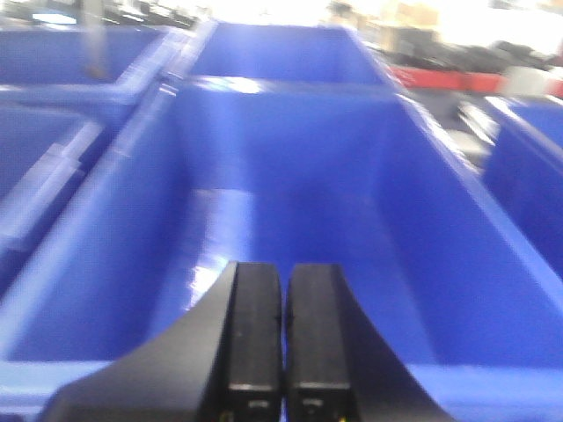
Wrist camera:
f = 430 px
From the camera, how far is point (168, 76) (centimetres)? 62.1 centimetres
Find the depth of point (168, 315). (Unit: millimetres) 456 millimetres
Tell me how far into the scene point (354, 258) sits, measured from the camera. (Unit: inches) 21.9 inches
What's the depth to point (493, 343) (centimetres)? 34.3 centimetres
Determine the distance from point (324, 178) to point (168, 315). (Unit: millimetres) 317 millimetres
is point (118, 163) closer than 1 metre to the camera Yes
